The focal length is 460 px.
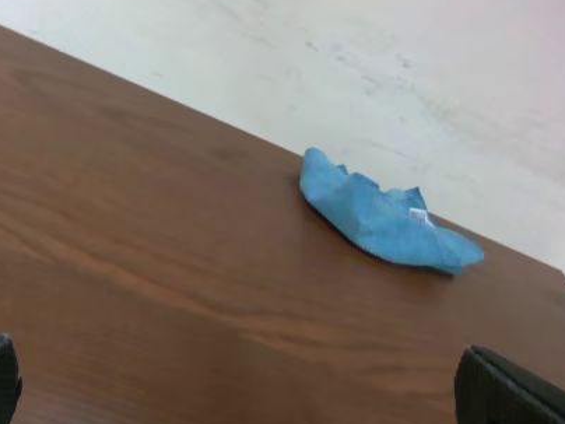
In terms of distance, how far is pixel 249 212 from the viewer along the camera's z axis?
460 millimetres

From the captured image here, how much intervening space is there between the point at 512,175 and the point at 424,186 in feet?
0.387

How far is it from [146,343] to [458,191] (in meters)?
0.533

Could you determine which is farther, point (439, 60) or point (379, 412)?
point (439, 60)

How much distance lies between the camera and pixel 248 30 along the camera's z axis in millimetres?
581

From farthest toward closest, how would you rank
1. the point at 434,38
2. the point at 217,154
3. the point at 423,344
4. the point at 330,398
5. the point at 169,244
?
the point at 434,38 → the point at 217,154 → the point at 423,344 → the point at 169,244 → the point at 330,398

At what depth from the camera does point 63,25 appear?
574 mm

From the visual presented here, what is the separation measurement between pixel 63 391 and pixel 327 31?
50.7 cm

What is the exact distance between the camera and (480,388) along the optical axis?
0.300 ft

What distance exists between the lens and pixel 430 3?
0.567 metres

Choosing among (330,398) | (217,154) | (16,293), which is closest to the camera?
(16,293)

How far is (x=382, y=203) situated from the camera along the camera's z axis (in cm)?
51.0

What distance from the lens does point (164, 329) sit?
0.299m

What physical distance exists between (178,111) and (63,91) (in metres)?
0.141

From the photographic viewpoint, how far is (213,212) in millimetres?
432

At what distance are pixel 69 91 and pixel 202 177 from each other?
0.183 meters

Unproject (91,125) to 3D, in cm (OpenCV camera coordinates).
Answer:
(-19.8, -9.0, 45.1)

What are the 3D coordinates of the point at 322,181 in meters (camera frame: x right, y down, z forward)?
(0.045, -0.036, 0.539)

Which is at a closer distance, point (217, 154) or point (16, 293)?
point (16, 293)

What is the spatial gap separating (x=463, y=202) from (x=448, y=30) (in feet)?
0.798

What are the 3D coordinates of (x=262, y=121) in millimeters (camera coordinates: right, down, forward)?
(-30, -127, 636)

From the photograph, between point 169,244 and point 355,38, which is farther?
point 355,38

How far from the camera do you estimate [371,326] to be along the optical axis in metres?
0.406
